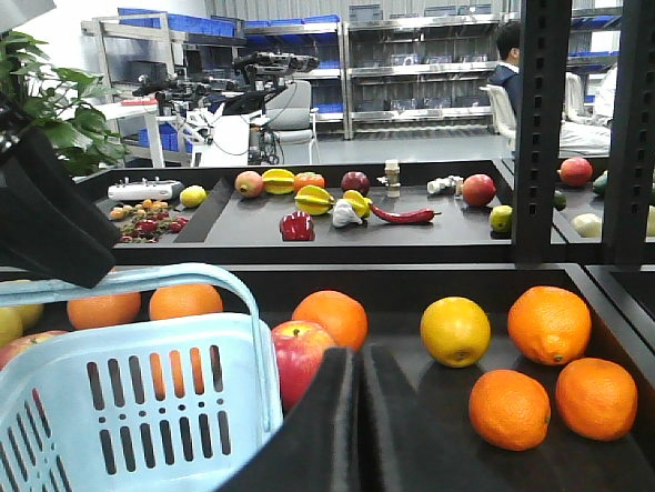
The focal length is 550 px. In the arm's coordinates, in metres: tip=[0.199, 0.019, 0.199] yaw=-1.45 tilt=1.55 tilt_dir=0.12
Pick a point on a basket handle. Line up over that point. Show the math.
Basket handle: pixel (42, 291)
Going straight down, the gripper lands: below the image
Error right in the image ≈ -0.174 m
Error up in the image ≈ 0.187 m
Image right, in the arm's axes = (cos(yaw), sin(yaw)) = (cos(-1.45), sin(-1.45)) = (0.121, -0.993)
Image up, in the arm's axes = (-sin(yaw), cos(yaw)) = (0.993, 0.121)
Move = error right × image right + error up × image up = -0.174 × (0.121, -0.993) + 0.187 × (0.993, 0.121) = (0.165, 0.195) m
Goal = tip + move = (0.199, 0.019) + (0.165, 0.195) = (0.364, 0.214) m
Distance to move = √(0.165² + 0.195²) = 0.255 m
Lined up already (within 0.02 m)? 0.255 ≥ 0.02, so no
